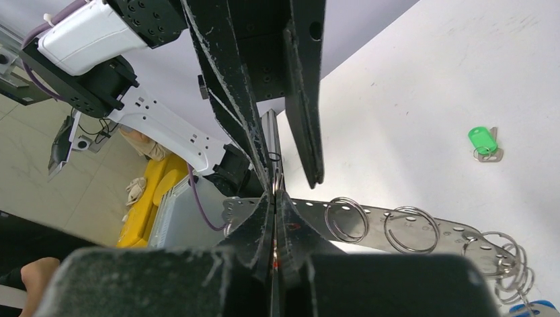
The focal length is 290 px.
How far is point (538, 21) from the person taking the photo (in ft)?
1.359

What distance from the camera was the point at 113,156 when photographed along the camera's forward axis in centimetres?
301.7

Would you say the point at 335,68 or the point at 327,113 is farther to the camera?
the point at 335,68

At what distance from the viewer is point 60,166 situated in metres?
0.732

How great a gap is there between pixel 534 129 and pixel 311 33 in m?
0.341

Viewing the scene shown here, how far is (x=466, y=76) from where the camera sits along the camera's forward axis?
1.474ft

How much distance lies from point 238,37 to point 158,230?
3.081 feet

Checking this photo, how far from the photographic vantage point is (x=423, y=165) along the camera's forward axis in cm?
41.5

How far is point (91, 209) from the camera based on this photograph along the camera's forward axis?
101.69 inches

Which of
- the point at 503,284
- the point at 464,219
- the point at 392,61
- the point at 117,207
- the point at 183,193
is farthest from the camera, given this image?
the point at 117,207

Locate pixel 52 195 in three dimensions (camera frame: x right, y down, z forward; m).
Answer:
(-1.899, 0.311, 2.381)

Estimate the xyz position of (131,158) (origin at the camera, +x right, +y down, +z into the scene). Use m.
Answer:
(-1.643, 0.004, 3.186)

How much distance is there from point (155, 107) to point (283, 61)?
1.283 ft

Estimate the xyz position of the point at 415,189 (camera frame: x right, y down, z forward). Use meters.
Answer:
(0.188, 0.044, 0.403)

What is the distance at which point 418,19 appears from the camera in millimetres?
615

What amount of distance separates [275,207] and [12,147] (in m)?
3.090

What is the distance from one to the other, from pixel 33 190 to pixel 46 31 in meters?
2.602

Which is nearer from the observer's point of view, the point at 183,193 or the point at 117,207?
the point at 183,193

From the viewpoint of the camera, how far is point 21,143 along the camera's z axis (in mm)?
2384

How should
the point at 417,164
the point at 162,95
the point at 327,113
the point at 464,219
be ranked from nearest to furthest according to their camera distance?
the point at 464,219 → the point at 417,164 → the point at 327,113 → the point at 162,95

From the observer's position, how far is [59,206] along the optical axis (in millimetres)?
2389

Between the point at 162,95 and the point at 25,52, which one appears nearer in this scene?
the point at 25,52

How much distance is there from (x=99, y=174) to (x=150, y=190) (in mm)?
570
